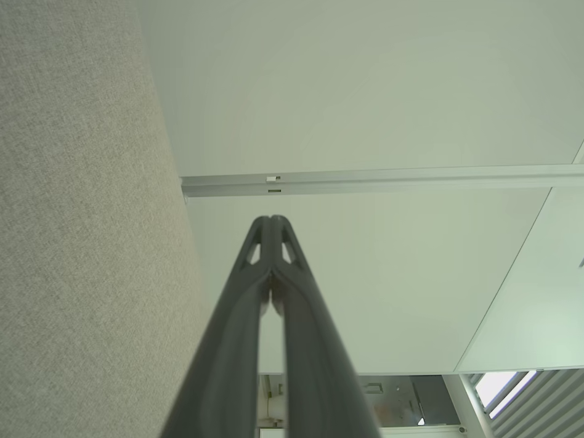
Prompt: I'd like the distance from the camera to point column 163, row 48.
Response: 51.8 centimeters or so.

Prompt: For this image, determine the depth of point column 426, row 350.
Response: Roughly 110.3 centimeters.

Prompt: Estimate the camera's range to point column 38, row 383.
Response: About 15.0 centimeters from the camera.

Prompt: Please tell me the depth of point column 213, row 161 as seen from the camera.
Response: About 66.3 centimeters.

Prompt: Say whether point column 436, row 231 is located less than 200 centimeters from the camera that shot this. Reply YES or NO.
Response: YES

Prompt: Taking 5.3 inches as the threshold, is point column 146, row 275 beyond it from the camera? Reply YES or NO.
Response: YES

